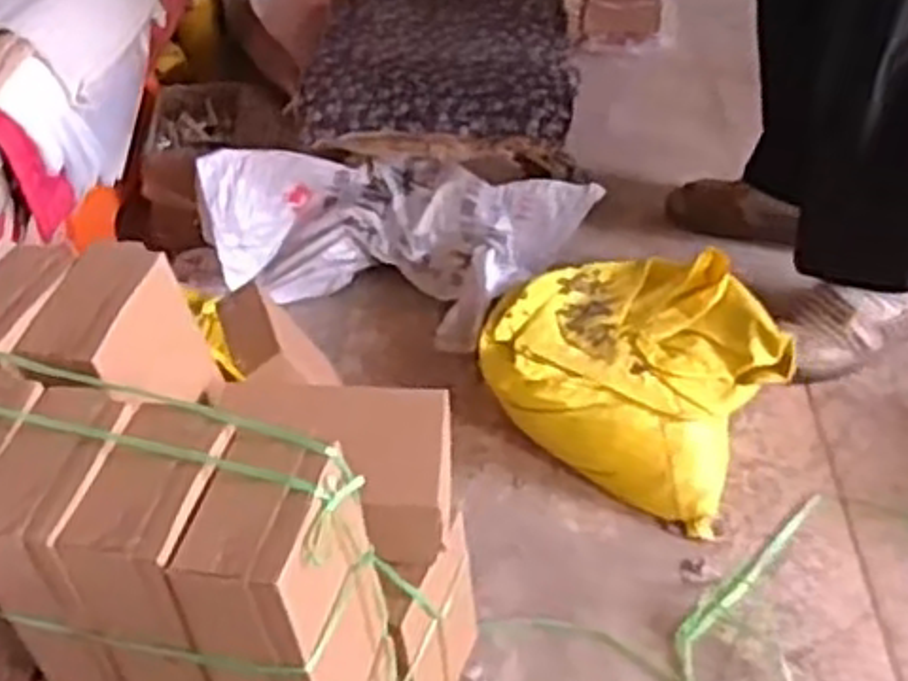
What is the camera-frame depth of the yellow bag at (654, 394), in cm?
112.0
